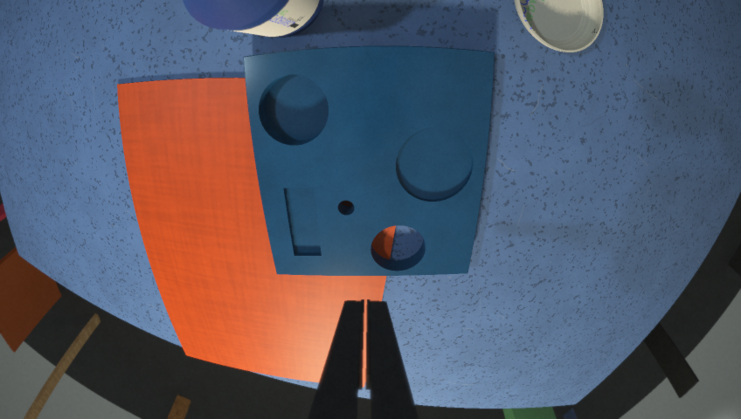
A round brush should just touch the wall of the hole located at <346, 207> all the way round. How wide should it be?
approx. 1.2 centimeters
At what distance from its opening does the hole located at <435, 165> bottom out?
approx. 0.3 centimeters
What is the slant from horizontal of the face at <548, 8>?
approx. 0°
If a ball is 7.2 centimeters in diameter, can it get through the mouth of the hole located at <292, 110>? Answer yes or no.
no
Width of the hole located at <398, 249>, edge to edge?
approx. 4.1 centimeters
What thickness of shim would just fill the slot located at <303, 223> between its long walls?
approx. 2.2 centimeters
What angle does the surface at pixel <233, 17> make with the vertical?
approx. 33°
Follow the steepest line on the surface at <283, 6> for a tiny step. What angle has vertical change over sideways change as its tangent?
approx. 90°
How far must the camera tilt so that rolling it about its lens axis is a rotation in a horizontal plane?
approx. 27°
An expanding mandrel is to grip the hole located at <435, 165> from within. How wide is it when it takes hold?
approx. 5.2 centimeters
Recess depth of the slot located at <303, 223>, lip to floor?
approx. 0.4 centimeters
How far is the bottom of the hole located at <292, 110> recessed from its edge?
approx. 1.3 centimeters
